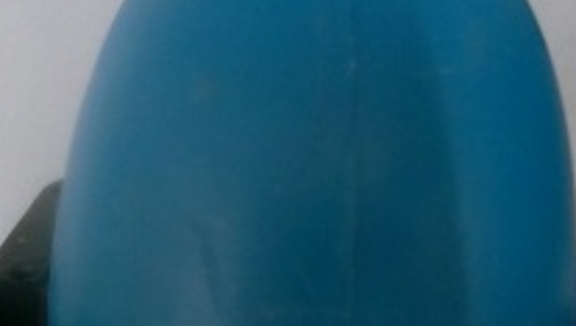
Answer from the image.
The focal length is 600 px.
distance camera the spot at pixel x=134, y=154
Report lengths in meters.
That's 0.069 m.
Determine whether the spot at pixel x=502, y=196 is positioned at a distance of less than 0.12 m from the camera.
yes
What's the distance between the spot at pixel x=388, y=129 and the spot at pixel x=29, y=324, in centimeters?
approx 5.2 cm
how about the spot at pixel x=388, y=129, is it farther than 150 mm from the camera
no
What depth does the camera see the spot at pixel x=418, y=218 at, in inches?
That's 2.7 in.
